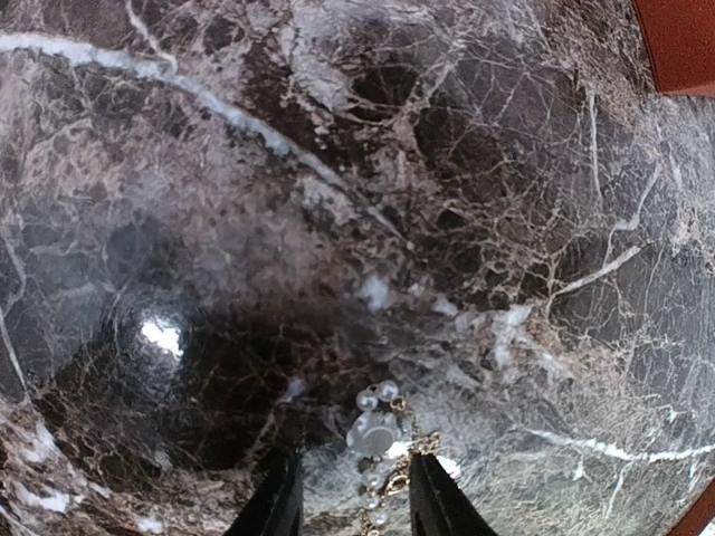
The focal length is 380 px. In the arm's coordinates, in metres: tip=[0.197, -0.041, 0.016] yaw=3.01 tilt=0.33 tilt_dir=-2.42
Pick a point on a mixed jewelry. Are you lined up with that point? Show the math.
Mixed jewelry: pixel (378, 433)
Where the gripper would land: (350, 453)
Offset right in the image ≈ 0.008 m
Offset up in the image ≈ 0.006 m
Image right, in the arm's axes = (cos(yaw), sin(yaw)) = (cos(3.01), sin(3.01)) = (-0.991, 0.131)
Image up, in the arm's axes = (-sin(yaw), cos(yaw)) = (-0.131, -0.991)
Move = offset right * image right + offset up * image up = 0.008 * (-0.991, 0.131) + 0.006 * (-0.131, -0.991) = (-0.009, -0.005) m
New position = tip + move = (0.197, -0.041) + (-0.009, -0.005) = (0.188, -0.046) m
Length of the move = sqrt((-0.009)^2 + (-0.005)^2) = 0.010 m
Lined up (within 0.02 m)? 0.010 < 0.02, so yes
